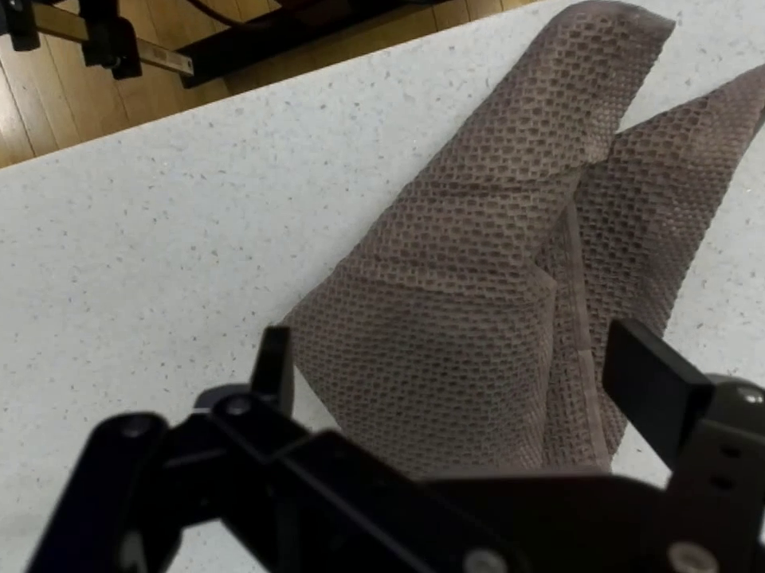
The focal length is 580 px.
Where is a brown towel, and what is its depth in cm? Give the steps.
Pixel: (449, 327)
Edge pixels: (424, 168), (673, 298)
Size in pixels = √((673 - 424)² + (298 - 168)²) = 281 px
Physical size ≈ 12.7 cm
Distance from the camera = focal length · physical size / size in pixels = 580 · 12.7 / 281 = 26.2 cm
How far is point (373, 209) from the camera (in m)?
0.29
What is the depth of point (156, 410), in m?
0.34
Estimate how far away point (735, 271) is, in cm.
27.2
